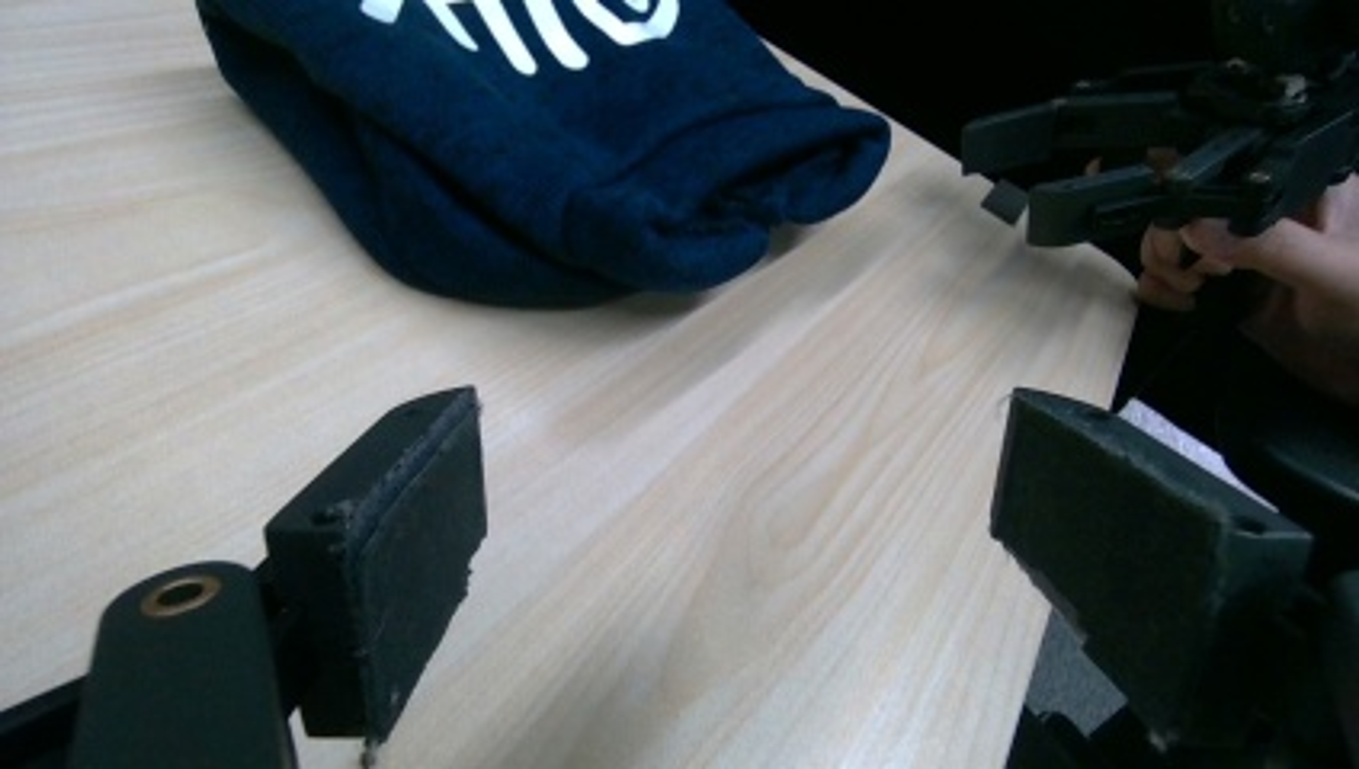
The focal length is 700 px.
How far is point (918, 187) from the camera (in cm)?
35.4
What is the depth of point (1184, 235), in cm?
27.2
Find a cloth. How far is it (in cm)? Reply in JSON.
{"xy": [562, 152], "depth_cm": 19.9}
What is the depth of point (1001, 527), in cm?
9.5
